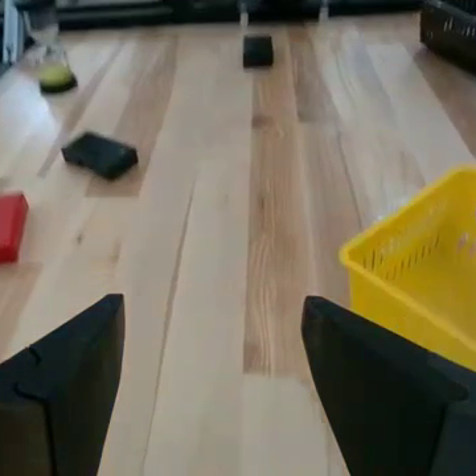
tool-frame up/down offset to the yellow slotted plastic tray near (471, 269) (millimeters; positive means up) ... -48
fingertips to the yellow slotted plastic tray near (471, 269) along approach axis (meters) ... 0.138
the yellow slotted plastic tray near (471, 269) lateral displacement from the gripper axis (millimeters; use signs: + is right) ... 166
